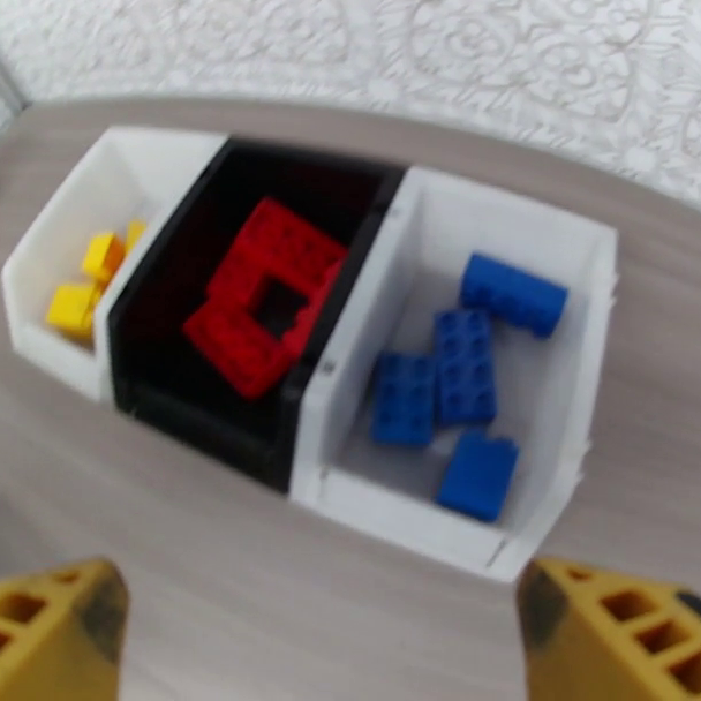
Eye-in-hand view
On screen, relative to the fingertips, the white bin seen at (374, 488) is higher.
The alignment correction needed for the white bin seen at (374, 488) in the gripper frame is 2 cm to the right and 7 cm down.
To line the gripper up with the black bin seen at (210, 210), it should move 7 cm to the left and 3 cm up.
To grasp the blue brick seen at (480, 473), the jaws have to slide right.
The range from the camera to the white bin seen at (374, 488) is 21 cm.
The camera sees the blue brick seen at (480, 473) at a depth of 22 cm.
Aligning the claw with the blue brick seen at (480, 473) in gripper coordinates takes 7 cm to the right and 7 cm down.
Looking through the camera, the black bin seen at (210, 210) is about 28 cm away.
